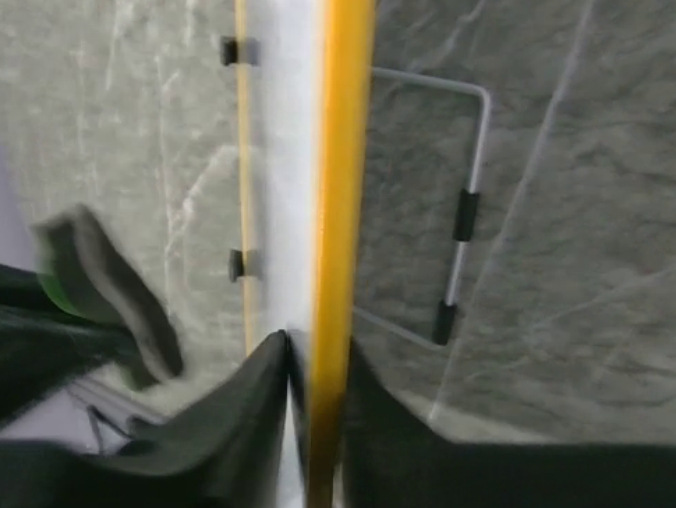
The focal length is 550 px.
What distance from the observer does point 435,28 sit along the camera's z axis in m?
0.27

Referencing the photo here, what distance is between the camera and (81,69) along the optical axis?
1.624ft

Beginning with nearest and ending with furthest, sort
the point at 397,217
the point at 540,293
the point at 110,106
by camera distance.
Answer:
1. the point at 540,293
2. the point at 397,217
3. the point at 110,106

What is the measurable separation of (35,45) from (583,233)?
534mm

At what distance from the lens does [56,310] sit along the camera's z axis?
18.7 cm

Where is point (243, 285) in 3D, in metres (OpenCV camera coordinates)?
(-0.077, 0.026, 0.441)

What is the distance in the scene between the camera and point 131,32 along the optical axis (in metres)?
0.43

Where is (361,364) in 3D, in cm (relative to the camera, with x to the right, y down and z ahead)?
(0.5, 2.3, 11.4)

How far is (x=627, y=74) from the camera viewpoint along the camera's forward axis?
0.23 meters

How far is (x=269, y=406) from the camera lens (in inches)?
4.35

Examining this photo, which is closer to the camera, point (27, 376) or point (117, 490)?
point (117, 490)

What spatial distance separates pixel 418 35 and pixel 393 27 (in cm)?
1.6

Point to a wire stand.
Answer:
(467, 210)

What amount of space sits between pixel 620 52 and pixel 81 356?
241 millimetres

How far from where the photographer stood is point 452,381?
33.5cm

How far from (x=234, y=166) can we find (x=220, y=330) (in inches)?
6.32

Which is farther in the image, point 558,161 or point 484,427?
point 484,427

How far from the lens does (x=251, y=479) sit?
0.296ft
